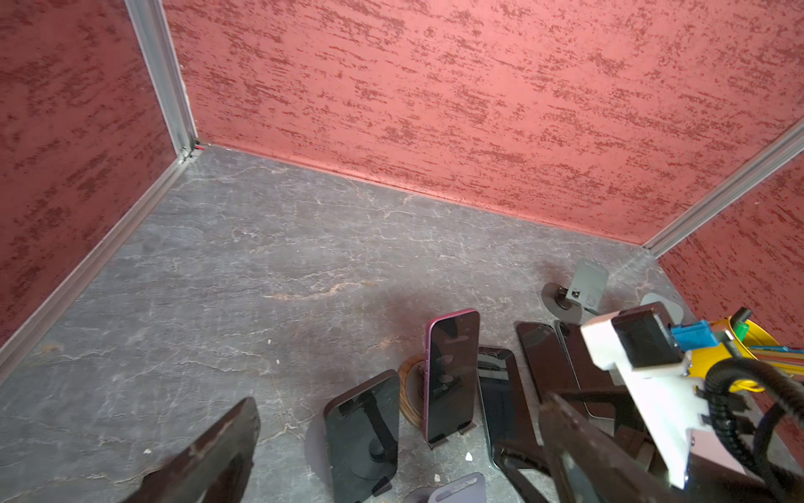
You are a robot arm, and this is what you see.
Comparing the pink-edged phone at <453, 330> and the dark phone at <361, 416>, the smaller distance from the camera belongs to the dark phone.
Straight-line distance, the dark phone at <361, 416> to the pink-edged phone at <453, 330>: 125 millimetres.
